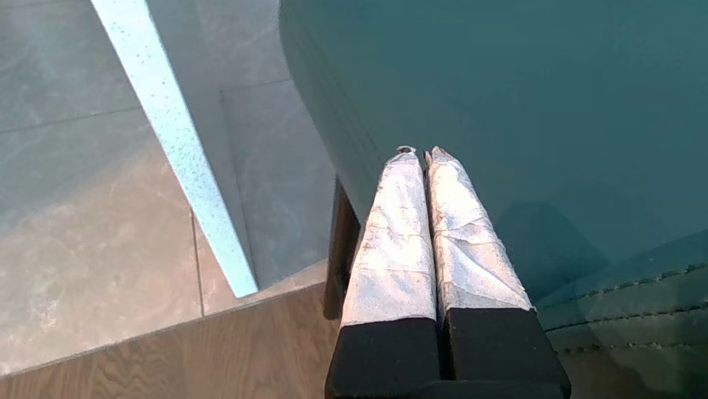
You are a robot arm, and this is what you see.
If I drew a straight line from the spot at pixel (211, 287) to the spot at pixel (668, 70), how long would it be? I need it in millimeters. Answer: That's roughly 782 mm.
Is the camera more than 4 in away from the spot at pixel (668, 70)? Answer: yes
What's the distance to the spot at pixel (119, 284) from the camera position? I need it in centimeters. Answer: Depth: 84.0 cm.
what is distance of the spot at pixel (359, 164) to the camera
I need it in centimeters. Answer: 23.0 cm.
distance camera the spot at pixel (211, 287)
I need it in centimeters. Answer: The depth is 84.4 cm.
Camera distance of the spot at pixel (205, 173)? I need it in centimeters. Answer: Roughly 53.2 cm from the viewpoint.
